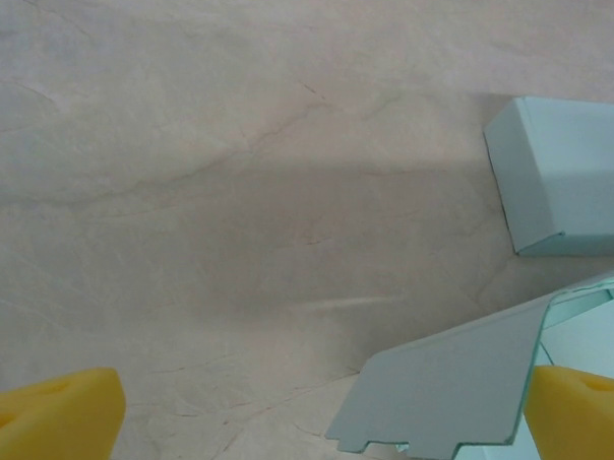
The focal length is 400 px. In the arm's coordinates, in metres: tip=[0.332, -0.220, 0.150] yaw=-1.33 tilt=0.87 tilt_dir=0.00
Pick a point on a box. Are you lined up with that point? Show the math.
Box: at (570, 160)
Spot straight below the gripper: (255, 393)
Offset right in the picture ≈ 0.196 m
Offset up in the picture ≈ 0.143 m
Picture right, in the arm's axes = (cos(yaw), sin(yaw)) = (cos(-1.33), sin(-1.33)) = (0.238, -0.971)
Picture up, in the arm's axes = (-sin(yaw), cos(yaw)) = (0.971, 0.238)
Move = offset right · picture right + offset up · picture up = 0.196 · (0.238, -0.971) + 0.143 · (0.971, 0.238) = (0.186, -0.156) m
Goal = tip + move = (0.332, -0.220) + (0.186, -0.156) = (0.518, -0.376) m
Distance to move = √(0.186² + (-0.156)²) = 0.243 m
Lined up (within 0.02 m)? 0.243 ≥ 0.02, so no
